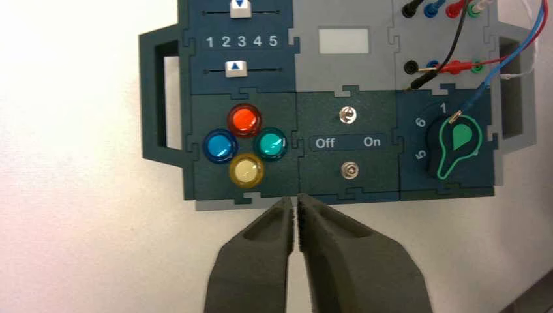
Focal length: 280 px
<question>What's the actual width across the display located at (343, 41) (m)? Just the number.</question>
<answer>0.025</answer>
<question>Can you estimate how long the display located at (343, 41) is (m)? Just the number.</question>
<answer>0.050</answer>
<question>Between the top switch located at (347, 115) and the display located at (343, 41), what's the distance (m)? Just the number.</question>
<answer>0.074</answer>
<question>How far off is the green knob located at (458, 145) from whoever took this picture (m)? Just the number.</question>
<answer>0.262</answer>
